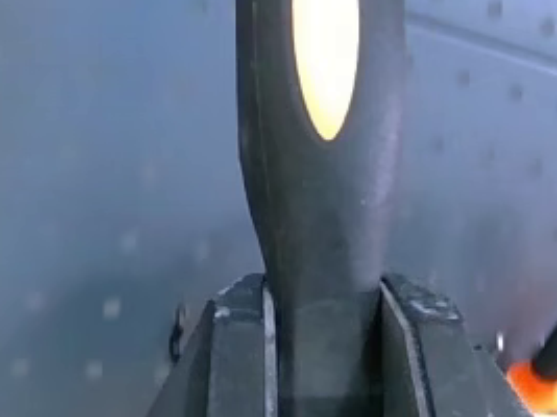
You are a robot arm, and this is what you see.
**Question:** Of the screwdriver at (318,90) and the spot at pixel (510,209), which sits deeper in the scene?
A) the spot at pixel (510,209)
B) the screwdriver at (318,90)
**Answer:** A

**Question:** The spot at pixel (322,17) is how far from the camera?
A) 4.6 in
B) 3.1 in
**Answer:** A

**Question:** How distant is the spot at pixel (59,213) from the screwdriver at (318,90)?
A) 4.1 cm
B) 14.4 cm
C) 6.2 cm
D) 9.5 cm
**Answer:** B

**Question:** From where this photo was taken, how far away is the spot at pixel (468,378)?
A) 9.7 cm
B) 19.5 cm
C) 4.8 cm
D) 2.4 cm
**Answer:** A

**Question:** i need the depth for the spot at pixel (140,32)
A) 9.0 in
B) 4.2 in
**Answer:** A

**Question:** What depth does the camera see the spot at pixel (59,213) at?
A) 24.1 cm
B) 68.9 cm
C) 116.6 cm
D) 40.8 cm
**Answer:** A

